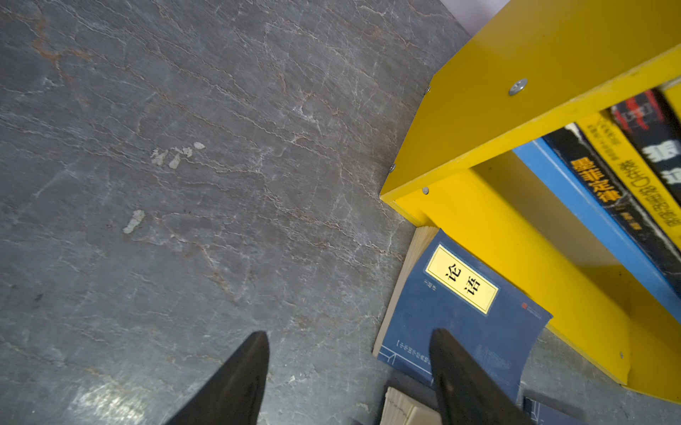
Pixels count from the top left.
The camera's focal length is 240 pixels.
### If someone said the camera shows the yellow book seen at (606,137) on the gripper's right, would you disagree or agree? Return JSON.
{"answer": "agree"}

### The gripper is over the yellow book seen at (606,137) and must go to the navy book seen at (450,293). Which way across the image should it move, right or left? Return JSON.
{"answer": "left"}

